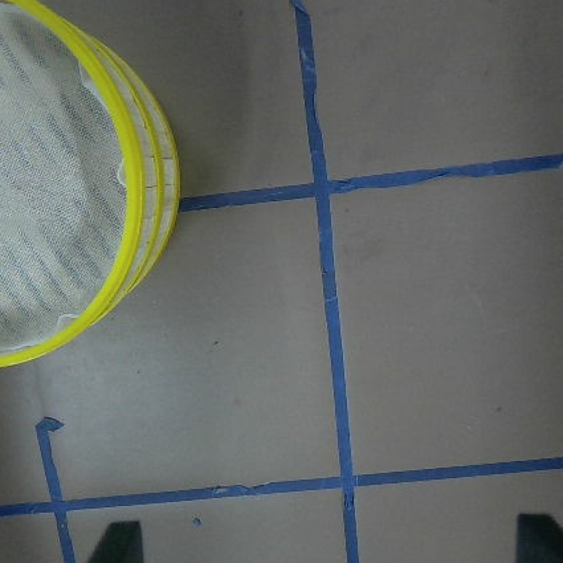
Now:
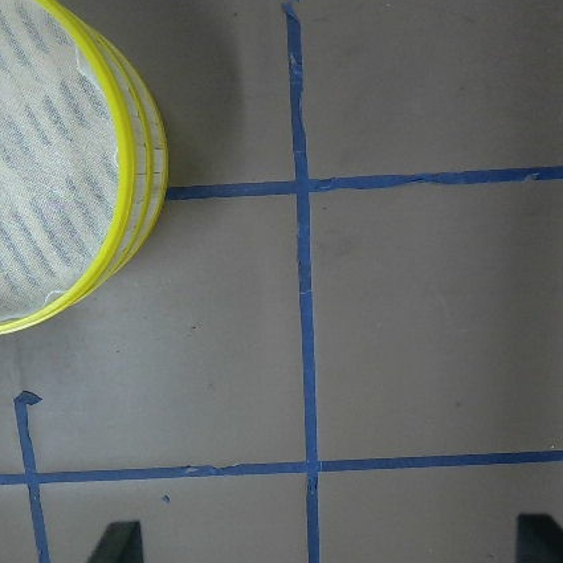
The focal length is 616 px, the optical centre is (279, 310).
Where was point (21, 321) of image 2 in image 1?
[36, 349]
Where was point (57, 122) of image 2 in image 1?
[61, 139]
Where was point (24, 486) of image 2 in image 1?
[51, 515]
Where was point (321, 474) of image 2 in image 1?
[357, 489]
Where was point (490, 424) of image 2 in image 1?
[535, 428]
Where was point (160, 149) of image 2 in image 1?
[170, 158]
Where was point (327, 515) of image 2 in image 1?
[367, 532]
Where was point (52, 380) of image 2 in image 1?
[73, 405]
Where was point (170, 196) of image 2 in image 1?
[182, 208]
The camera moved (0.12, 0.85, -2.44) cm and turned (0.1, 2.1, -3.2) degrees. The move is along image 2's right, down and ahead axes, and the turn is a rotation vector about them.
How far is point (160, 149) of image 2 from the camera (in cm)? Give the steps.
Match in image 1: (170, 158)
Lens distortion: small
Without the rotation = (170, 158) rotated by (-0.1, -2.1, 3.2) degrees = (155, 152)
Shift in x = 155 - 160 = -5 px, too small to triangulate
Estimated depth ~ 45.3 cm
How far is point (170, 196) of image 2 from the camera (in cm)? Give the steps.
Match in image 1: (182, 208)
Lens distortion: small
Without the rotation = (182, 208) rotated by (-0.1, -2.1, 3.2) degrees = (165, 203)
Shift in y = 203 - 196 = 7 px, too small to triangulate
Estimated depth ~ 48.2 cm
